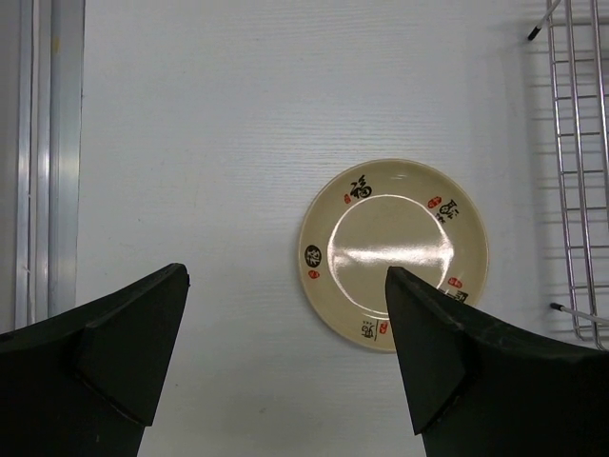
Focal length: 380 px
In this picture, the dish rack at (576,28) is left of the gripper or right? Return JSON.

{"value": "right"}

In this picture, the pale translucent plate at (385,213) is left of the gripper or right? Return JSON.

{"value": "right"}

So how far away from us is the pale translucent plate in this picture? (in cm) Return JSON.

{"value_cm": 30.7}

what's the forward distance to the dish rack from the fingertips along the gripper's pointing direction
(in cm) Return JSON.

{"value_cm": 26.4}

